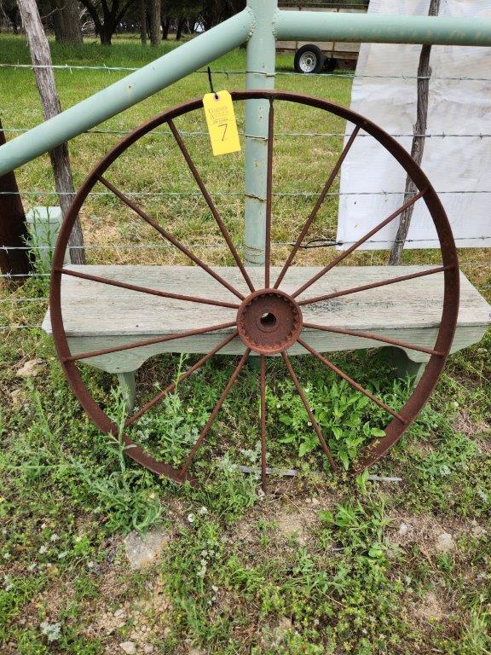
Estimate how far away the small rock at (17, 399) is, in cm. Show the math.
Opposite edges: (17, 388), (17, 410)
Actual span ≈ 10.1 cm
Span in pixels = 410 - 388 = 22 px
Focal length ≈ 490 px
Distance = focal length * actual span / span in pixels = 490 * 10.1 / 22 = 225.0 cm
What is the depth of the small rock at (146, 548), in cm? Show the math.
Opposite edges: (123, 540), (167, 540)
Actual span ≈ 15.7 cm
Span in pixels = 167 - 123 = 44 px
Distance = focal length * actual span / span in pixels = 490 * 15.7 / 44 = 174.8 cm
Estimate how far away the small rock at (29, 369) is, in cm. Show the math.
Opposite edges: (21, 378), (41, 359)
Actual span ≈ 13.5 cm
Span in pixels = sqrt((41 - 21)^2 + (378 - 359)^2) = 28 px
Distance = focal length * actual span / span in pixels = 490 * 13.5 / 28 = 236.2 cm
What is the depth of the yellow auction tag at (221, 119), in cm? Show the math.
Opposite edges: (216, 93), (227, 154)
Actual span ≈ 19.9 cm
Span in pixels = sqrt((227 - 216)^2 + (154 - 93)^2) = 62 px
Distance = focal length * actual span / span in pixels = 490 * 19.9 / 62 = 157.3 cm
